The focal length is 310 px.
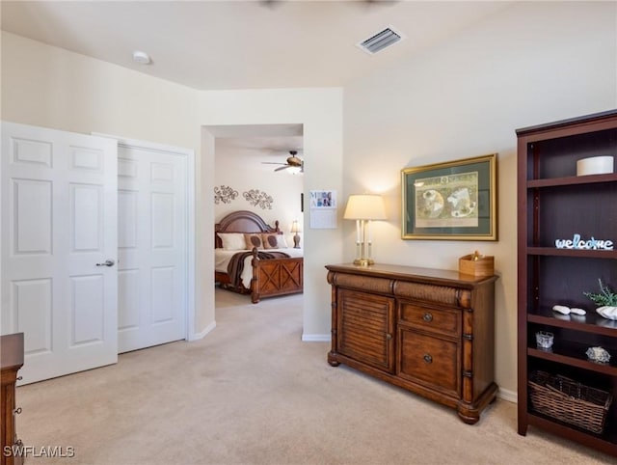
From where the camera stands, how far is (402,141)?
2.88 meters

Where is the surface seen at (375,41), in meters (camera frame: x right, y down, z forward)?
(0.55, -1.57, 2.56)

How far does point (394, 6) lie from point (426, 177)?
1.27m

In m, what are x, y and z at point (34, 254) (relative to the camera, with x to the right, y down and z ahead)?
(-2.16, 0.17, 2.47)

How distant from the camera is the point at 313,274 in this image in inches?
134

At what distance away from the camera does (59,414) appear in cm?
201

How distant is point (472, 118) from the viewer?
94.3 inches

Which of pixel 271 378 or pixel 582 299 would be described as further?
pixel 271 378

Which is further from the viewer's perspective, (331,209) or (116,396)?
(331,209)

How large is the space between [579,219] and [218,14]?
2.72 metres

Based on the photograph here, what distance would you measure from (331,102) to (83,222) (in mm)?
2643

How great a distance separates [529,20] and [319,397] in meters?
2.95

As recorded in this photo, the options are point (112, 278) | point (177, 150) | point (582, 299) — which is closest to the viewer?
point (582, 299)

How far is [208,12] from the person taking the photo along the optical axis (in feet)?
7.25

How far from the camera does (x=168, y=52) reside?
8.94 feet

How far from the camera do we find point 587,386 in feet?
5.86

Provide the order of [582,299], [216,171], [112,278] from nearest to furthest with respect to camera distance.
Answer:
[582,299] → [112,278] → [216,171]

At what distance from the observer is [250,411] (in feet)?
6.72

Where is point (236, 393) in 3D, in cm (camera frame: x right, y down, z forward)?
(-52, 117, 229)

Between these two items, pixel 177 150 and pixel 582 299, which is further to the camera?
pixel 177 150

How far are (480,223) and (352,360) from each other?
4.84 ft

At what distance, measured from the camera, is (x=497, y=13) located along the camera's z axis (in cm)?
224

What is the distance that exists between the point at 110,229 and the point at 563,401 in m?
3.47
